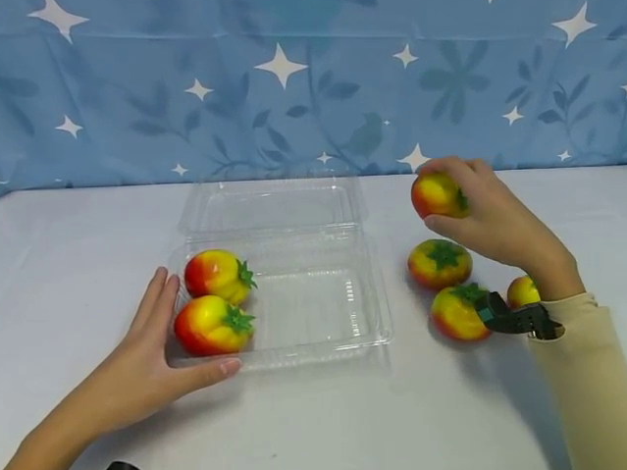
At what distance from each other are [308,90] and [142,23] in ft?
0.65

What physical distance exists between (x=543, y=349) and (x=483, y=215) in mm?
135

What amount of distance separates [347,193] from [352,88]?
17.0 centimetres

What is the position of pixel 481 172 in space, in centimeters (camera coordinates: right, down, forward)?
(16.2, -6.8, 42.7)

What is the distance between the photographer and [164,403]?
416 millimetres

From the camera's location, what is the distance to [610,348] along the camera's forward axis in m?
0.33

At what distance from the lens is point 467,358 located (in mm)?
480

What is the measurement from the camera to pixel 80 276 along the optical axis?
587mm

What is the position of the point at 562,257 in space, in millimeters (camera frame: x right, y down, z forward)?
(205, 21, 354)

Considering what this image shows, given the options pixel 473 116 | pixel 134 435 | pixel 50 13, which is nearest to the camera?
pixel 134 435

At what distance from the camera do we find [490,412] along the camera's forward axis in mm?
433

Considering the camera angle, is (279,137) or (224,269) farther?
(279,137)

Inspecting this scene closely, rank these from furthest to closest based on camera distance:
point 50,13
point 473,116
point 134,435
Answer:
point 473,116 → point 50,13 → point 134,435

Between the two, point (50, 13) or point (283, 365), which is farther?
point (50, 13)

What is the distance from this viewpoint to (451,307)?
469mm

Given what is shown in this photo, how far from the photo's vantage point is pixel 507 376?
457 mm

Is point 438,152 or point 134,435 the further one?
point 438,152

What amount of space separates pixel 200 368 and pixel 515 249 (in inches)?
11.64

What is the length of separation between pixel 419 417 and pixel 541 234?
0.751 feet

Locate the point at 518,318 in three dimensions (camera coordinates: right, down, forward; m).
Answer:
(0.176, 0.081, 0.374)

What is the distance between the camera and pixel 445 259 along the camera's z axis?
52.0 centimetres

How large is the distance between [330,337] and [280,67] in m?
0.38

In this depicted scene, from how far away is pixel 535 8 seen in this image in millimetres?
521
